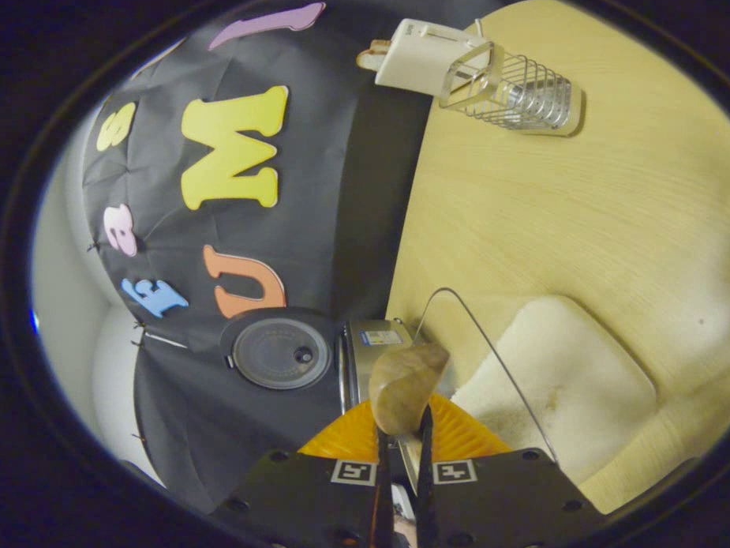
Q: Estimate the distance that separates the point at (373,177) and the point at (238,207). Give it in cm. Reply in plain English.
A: I'd say 35.6 cm.
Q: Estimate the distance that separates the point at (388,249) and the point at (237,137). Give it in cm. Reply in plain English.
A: I'd say 55.0 cm.
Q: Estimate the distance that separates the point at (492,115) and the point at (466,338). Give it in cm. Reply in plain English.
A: I'd say 35.1 cm.
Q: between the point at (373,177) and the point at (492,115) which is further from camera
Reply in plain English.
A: The more distant is the point at (373,177).
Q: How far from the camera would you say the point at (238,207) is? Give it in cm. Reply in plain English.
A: It's roughly 60.5 cm from the lens.
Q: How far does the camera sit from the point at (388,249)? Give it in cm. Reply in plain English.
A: Looks like 74.8 cm.
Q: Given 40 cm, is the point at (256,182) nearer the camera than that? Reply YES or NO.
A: NO.
